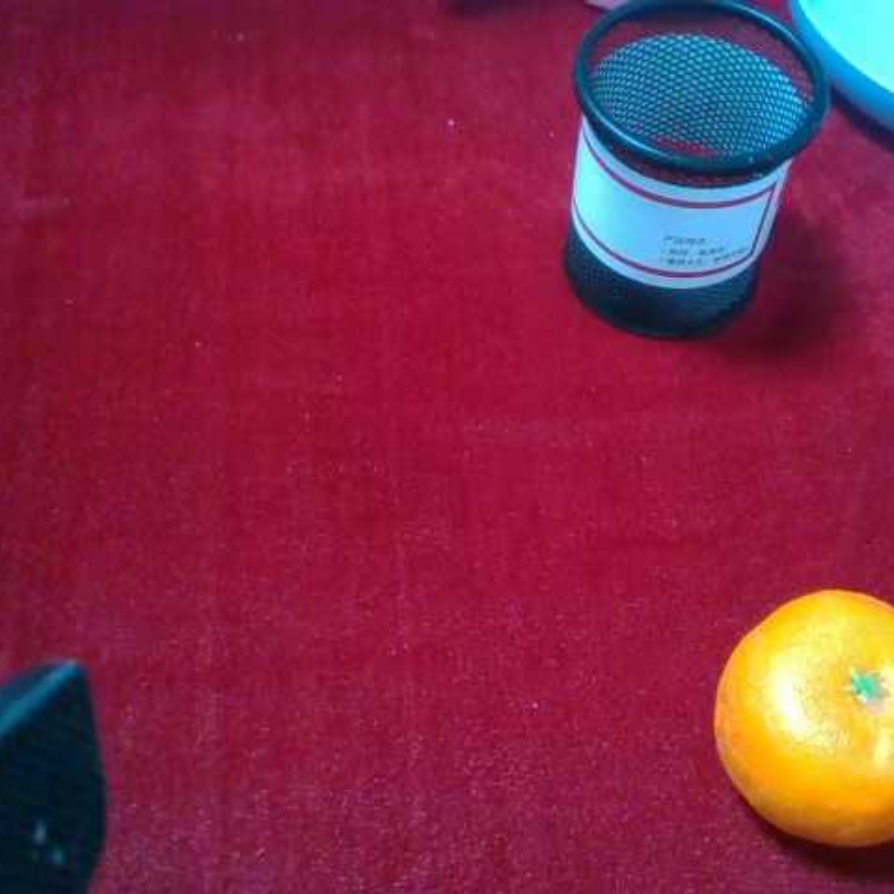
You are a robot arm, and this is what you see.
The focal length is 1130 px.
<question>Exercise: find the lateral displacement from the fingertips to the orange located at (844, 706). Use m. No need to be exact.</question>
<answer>right by 0.08m</answer>
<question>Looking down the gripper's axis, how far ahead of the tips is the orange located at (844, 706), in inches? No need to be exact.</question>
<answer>6in</answer>
